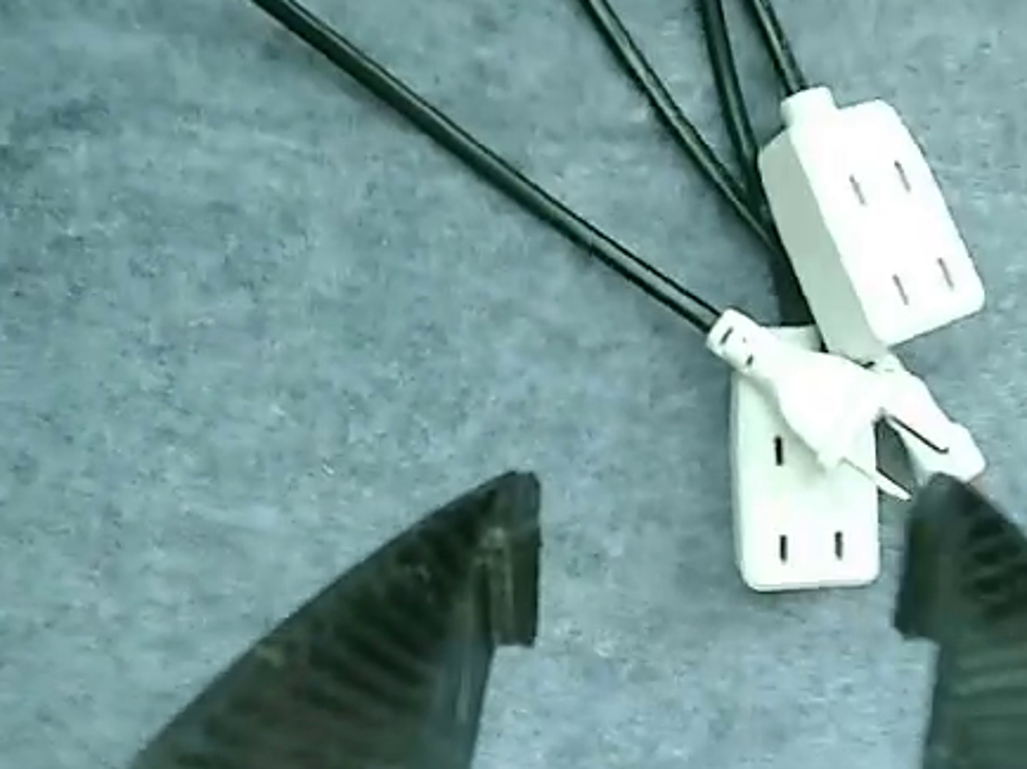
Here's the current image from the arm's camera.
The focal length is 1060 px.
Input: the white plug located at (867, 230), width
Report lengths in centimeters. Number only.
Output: 3.3
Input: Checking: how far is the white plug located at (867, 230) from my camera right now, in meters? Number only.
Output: 0.216
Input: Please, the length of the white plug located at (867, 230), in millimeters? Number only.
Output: 56
